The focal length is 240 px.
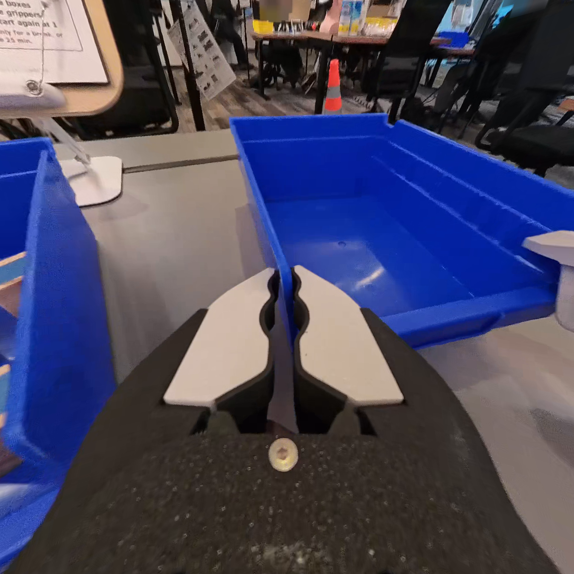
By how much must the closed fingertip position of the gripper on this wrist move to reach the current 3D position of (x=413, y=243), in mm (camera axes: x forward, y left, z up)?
(140, -149, 42)

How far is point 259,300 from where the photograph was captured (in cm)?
10.0

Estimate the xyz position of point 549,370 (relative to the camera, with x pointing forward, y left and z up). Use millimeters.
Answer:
(198, -215, -69)

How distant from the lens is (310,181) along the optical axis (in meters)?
0.344

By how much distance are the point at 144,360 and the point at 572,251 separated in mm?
235

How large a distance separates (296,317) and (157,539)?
77mm

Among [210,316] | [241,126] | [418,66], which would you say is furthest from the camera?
[418,66]

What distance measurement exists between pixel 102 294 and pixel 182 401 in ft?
0.705

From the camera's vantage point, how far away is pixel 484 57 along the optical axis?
230.6 cm

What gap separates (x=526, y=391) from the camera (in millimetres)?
186

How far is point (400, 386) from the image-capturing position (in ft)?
0.218

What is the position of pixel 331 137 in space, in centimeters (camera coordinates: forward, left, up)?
(31.4, -5.8, 19.5)

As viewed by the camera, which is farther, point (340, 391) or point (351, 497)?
point (340, 391)

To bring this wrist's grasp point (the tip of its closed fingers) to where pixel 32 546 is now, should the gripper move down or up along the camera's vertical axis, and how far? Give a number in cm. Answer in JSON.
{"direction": "down", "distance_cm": 5.4}

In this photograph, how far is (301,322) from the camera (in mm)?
98

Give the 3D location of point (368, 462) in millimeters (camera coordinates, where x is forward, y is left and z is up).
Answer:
(48, -16, -35)

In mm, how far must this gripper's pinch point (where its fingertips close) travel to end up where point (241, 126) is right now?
233

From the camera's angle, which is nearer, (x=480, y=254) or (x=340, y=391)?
(x=340, y=391)

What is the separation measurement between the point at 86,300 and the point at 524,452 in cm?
31.6

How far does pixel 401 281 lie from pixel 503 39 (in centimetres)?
340.5

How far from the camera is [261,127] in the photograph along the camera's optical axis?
29.0 cm

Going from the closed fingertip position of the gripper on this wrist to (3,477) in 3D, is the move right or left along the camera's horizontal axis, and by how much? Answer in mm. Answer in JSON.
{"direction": "left", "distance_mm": 164}

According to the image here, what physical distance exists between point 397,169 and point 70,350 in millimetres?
359

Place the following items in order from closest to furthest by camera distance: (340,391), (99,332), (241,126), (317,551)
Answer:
1. (317,551)
2. (340,391)
3. (99,332)
4. (241,126)

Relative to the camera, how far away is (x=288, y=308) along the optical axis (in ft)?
0.421

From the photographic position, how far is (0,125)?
1.421 meters

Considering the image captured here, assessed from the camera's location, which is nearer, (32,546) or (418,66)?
(32,546)
